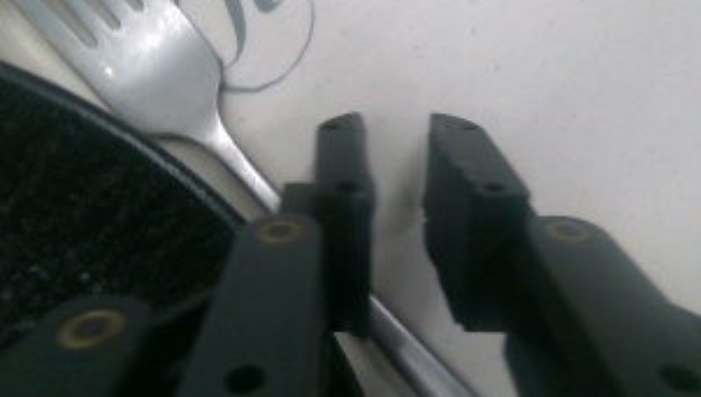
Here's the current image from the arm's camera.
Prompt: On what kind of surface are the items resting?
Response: A pale, off-white surface

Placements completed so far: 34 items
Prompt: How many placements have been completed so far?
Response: So far, 34 items have been placed.

Prompt: distance camera point column 152, row 219
I need it in millimetres.
Response: Around 87 mm.

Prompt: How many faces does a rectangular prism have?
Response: A rectangular prism has six faces.

Prompt: Find the distance between the fork located at column 142, row 52 and the camera. I need it in millimetres.
Response: Around 104 mm.

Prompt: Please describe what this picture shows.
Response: The dark jaws of a gripper are positioned above a metal fork, which lies on a pale surface beside a dark, speckled object with a curved rim.

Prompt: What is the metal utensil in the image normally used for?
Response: Eating food

